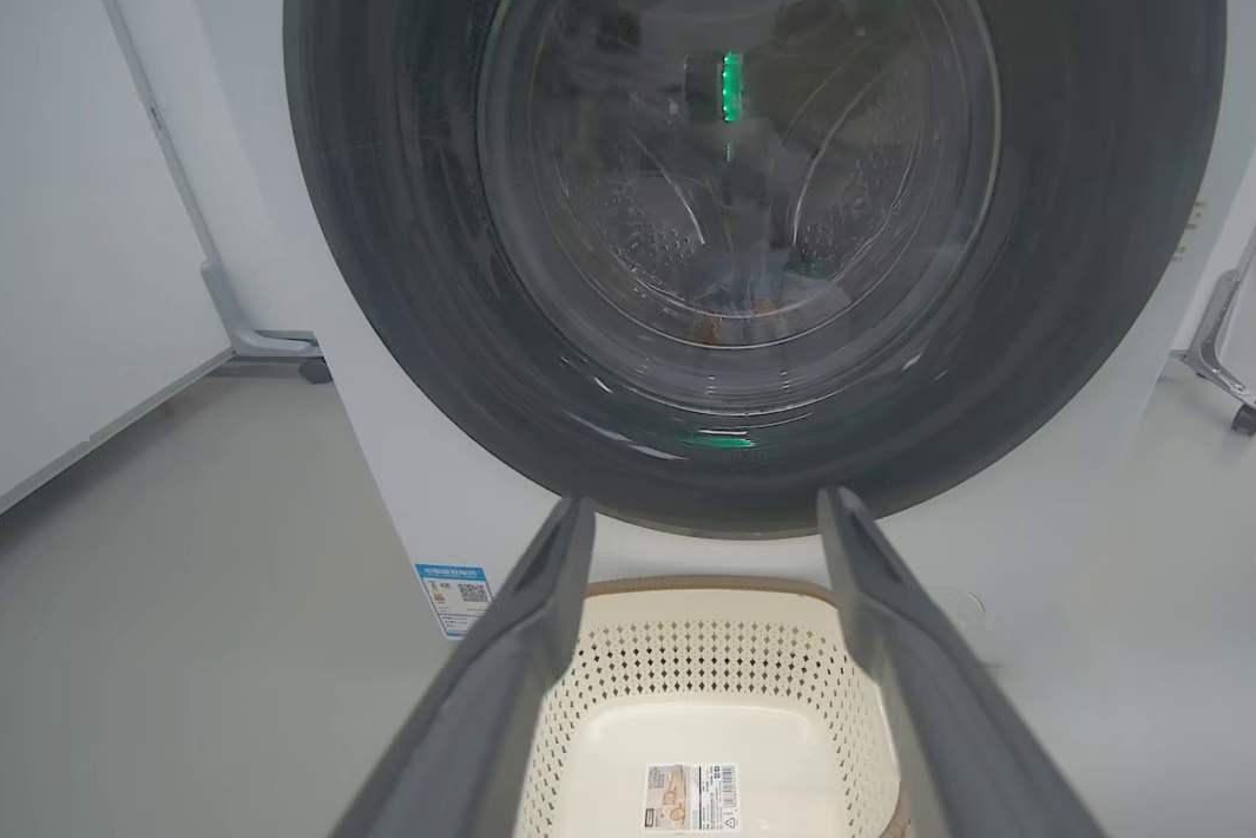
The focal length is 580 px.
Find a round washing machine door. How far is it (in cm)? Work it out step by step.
Pixel: (411, 285)
Edges: (337, 263), (1165, 263)
Size in pixels = 1165 - 337 = 828 px
Real size ~ 43.9 cm
Depth = focal length * real size / size in pixels = 580 * 43.9 / 828 = 30.8 cm
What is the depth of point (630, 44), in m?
0.318
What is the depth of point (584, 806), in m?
0.457
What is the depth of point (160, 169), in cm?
95.7
